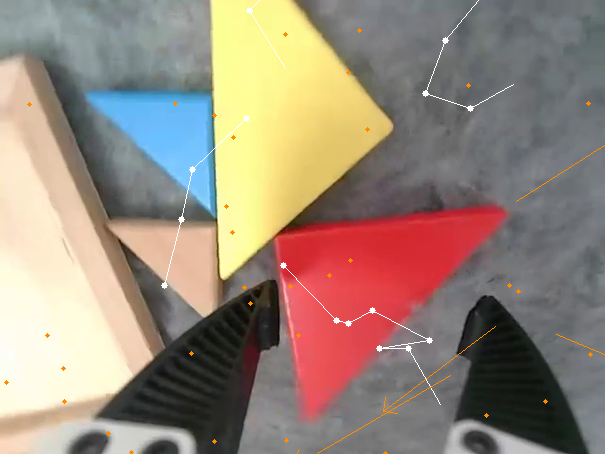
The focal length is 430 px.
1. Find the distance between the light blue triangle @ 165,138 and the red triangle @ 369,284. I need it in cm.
7
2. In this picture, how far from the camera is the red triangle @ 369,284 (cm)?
13
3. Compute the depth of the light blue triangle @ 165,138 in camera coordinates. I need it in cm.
12
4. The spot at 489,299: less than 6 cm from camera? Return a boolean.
false
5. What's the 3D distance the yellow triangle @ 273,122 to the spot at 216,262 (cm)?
5
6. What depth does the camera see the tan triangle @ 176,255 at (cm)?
13
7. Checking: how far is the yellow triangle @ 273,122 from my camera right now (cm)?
12
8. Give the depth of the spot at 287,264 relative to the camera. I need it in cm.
13
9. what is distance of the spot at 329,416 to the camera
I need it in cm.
16
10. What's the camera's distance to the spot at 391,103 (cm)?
12
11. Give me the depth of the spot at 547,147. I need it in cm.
13
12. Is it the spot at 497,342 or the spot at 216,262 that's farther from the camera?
spot at 216,262
